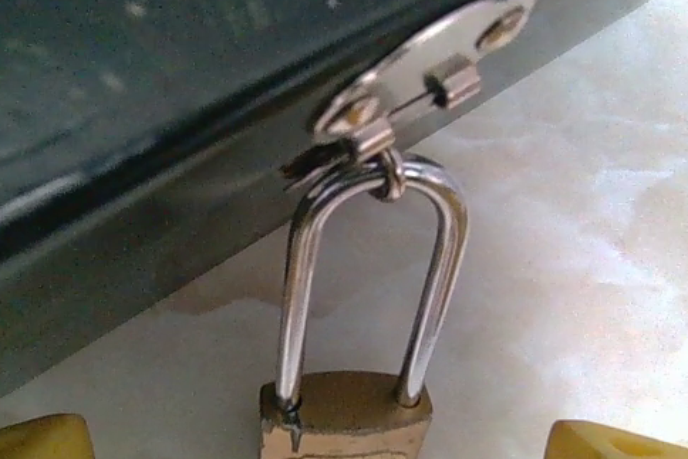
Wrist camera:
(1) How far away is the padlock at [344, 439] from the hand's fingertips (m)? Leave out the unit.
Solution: 0.005
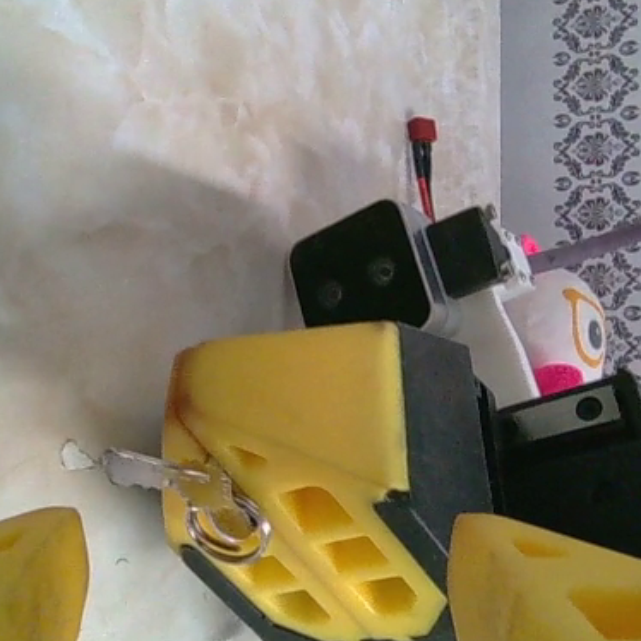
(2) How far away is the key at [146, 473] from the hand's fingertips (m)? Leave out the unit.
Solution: 0.038
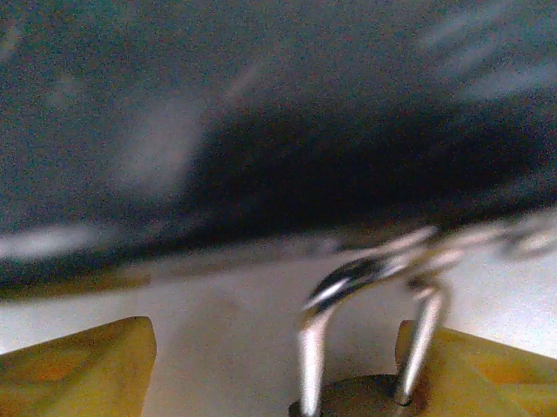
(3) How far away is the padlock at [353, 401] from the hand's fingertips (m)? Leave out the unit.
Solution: 0.026
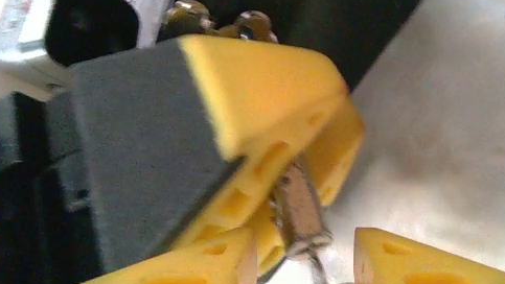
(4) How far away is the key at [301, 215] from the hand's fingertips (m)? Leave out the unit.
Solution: 0.008
